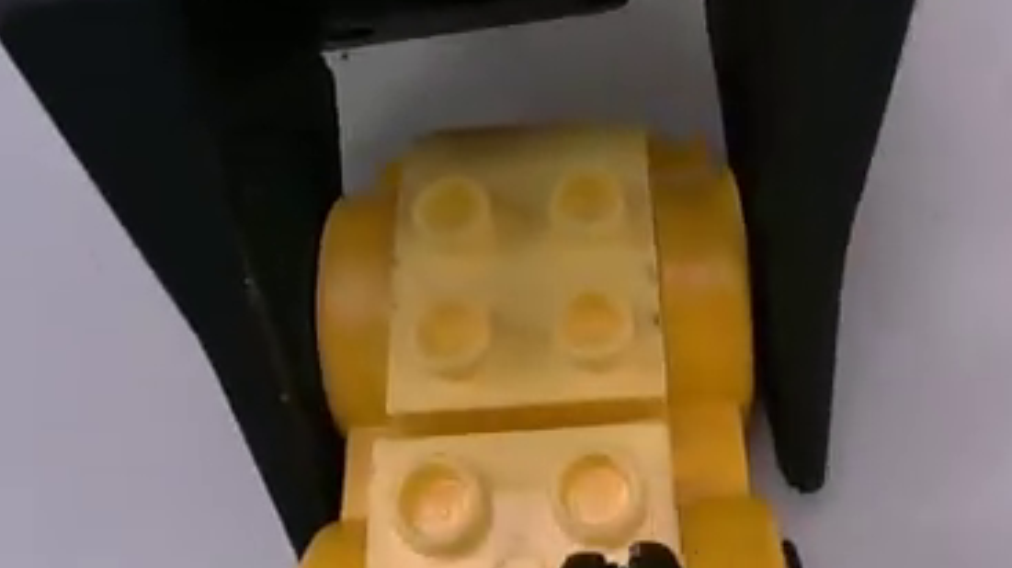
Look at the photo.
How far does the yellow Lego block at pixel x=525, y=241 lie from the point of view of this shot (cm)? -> Around 12.6 cm.
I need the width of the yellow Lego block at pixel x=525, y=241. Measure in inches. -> Around 1.2 in, I'd say.
